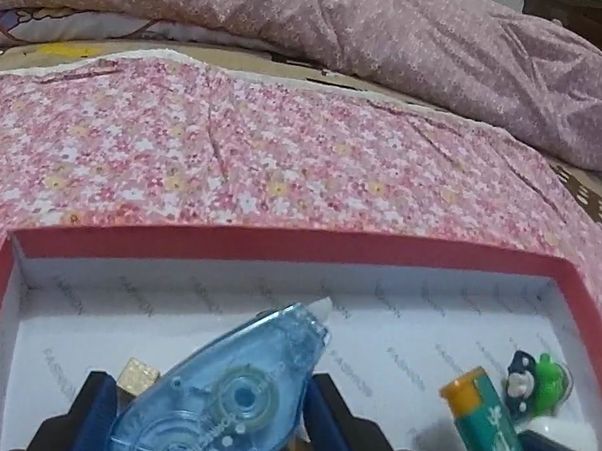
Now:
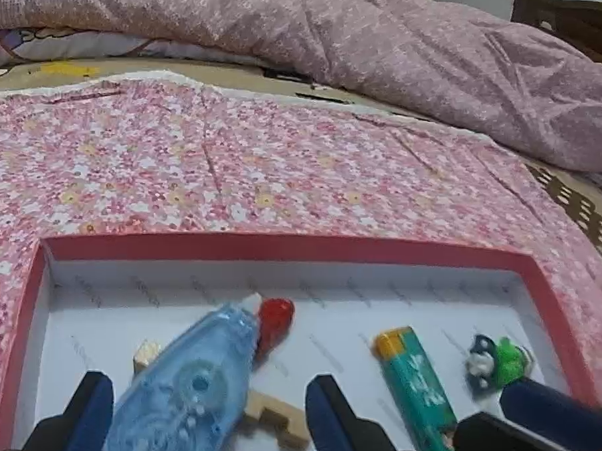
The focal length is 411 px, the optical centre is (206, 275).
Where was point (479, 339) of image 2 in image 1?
[520, 356]
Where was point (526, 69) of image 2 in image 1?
[544, 63]
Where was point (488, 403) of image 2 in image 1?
[526, 429]
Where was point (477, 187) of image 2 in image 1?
[499, 182]
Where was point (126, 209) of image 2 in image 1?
[117, 196]
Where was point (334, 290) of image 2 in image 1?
[359, 296]
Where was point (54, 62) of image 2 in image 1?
[52, 43]
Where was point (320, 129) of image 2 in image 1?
[334, 114]
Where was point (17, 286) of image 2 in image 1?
out of view
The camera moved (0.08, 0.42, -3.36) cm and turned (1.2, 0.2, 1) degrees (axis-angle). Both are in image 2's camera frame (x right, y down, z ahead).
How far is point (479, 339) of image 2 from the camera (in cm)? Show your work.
Same point in image 1: (520, 356)
Lens distortion: too large to triangulate
Depth ~ 17.5 cm
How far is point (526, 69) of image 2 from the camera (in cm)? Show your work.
Same point in image 1: (544, 63)
Lens distortion: too large to triangulate
Depth ~ 49.1 cm
